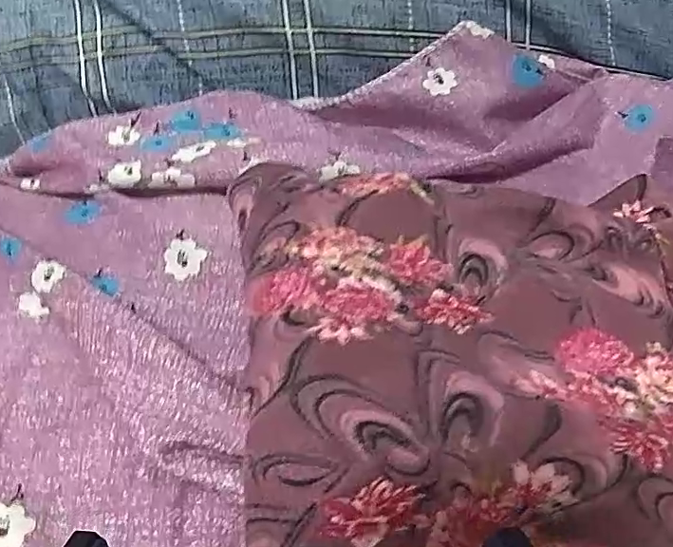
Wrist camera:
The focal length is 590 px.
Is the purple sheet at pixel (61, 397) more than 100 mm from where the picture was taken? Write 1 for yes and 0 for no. 1
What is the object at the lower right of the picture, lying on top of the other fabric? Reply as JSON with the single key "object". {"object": "dark floral cloth"}
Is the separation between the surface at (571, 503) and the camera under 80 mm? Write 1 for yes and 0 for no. 0
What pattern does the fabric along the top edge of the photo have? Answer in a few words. checks with pale lines
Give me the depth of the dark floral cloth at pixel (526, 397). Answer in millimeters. Seen from the camera, the dark floral cloth at pixel (526, 397) lies at a depth of 168 mm.
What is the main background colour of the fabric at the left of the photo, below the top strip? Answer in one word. purple
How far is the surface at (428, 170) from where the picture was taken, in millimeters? From the viewpoint of this photo, the surface at (428, 170) is 338 mm away.
